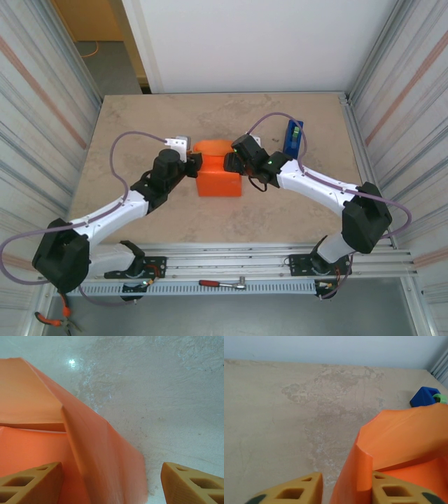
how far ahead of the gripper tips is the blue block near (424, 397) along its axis 13.6 inches
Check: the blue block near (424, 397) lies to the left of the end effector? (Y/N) N
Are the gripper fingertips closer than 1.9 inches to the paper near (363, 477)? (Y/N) Y
